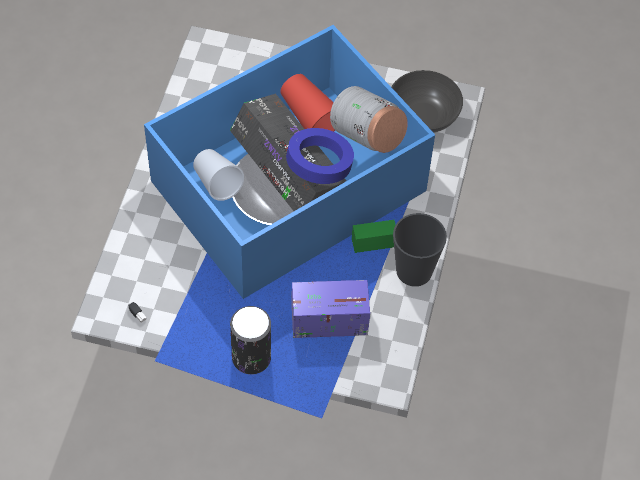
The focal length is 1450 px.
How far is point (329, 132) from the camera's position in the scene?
2516 mm

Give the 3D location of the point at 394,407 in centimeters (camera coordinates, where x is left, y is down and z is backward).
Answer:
(-12.3, 27.7, -239.0)

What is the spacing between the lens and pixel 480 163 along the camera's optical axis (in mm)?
3644

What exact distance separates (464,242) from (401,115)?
3.552 feet

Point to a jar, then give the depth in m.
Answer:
(368, 119), 2.455 m

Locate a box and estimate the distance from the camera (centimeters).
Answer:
(270, 146), 251.5 centimeters

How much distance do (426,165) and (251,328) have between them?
1.518ft

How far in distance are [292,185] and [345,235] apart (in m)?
0.137

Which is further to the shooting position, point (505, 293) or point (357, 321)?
point (505, 293)

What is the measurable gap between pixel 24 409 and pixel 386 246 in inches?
43.61

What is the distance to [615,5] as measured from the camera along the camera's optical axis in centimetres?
394.3

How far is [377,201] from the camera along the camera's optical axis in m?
2.532

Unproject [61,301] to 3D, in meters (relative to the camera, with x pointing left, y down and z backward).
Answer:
(0.607, 0.145, -3.395)

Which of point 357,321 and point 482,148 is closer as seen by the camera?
point 357,321

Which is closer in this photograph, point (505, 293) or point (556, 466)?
point (556, 466)

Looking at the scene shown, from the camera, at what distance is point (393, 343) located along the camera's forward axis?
2453 millimetres

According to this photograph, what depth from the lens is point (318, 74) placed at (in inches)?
105.74

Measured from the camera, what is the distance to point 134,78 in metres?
3.761

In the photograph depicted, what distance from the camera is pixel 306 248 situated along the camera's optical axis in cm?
249.7
